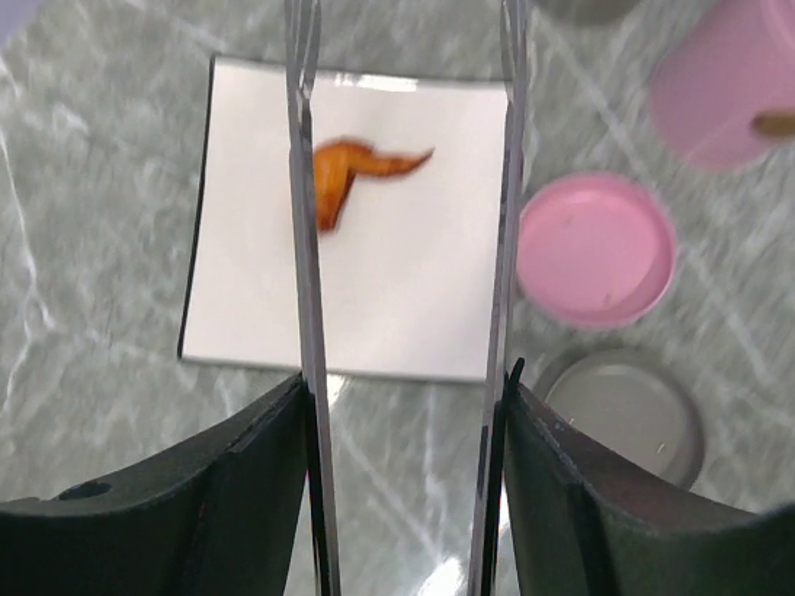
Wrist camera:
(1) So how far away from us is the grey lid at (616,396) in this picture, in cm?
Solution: About 41.0 cm.
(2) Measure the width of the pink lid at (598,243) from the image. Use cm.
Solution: About 10.8 cm.
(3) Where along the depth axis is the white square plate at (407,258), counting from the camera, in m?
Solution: About 0.404 m.
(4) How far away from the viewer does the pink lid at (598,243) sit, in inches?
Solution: About 16.4 in.
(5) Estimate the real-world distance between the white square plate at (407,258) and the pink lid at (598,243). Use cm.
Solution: About 14.0 cm.
